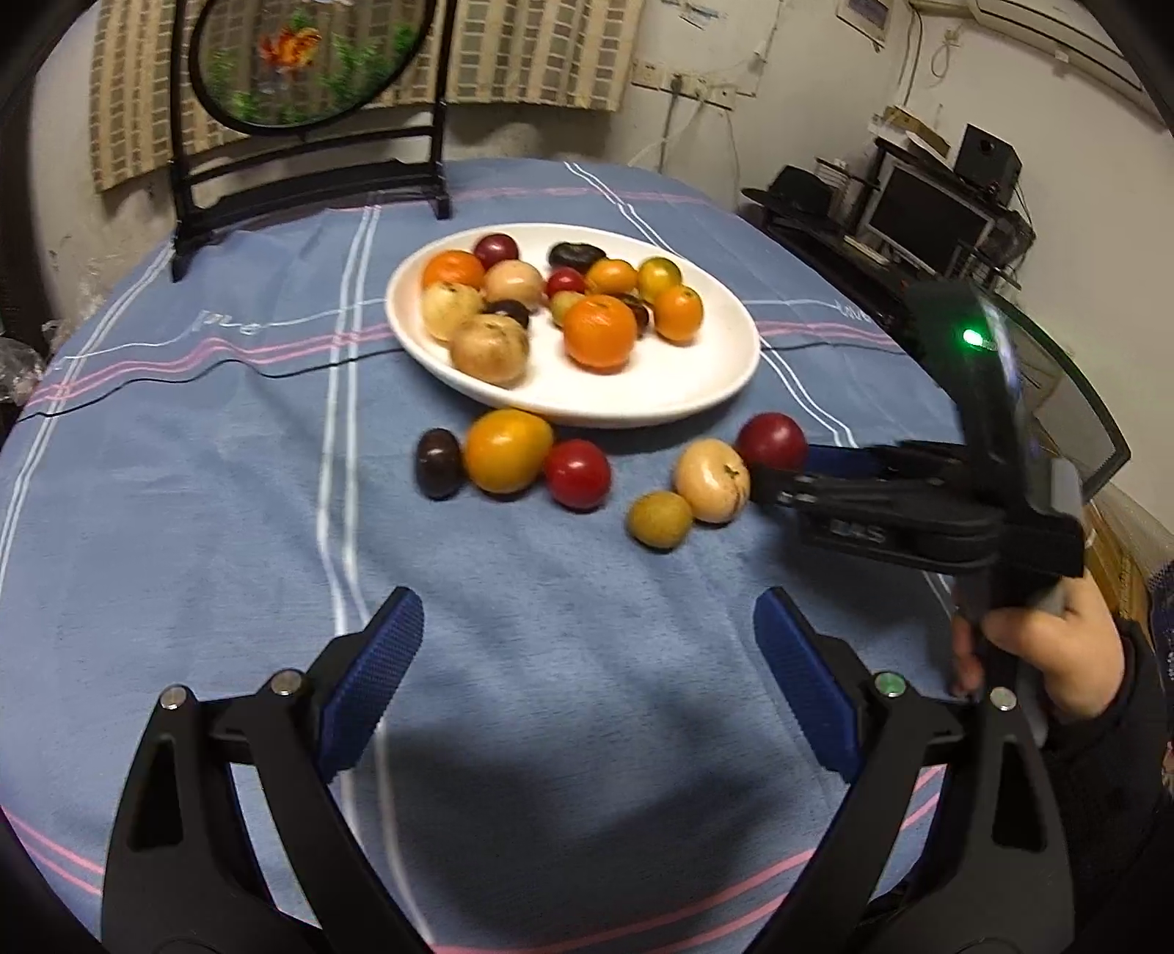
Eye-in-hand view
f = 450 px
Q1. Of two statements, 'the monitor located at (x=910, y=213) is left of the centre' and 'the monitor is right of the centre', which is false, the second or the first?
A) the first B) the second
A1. A)

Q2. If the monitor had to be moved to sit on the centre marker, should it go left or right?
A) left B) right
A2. A)

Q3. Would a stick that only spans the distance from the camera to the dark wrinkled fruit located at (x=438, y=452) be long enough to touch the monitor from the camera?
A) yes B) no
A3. B)

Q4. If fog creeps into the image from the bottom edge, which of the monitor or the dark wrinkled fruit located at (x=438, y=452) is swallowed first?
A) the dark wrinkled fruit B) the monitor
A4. A)

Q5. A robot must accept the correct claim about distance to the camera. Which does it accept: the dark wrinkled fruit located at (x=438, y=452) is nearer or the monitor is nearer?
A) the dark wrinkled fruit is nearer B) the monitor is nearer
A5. A)

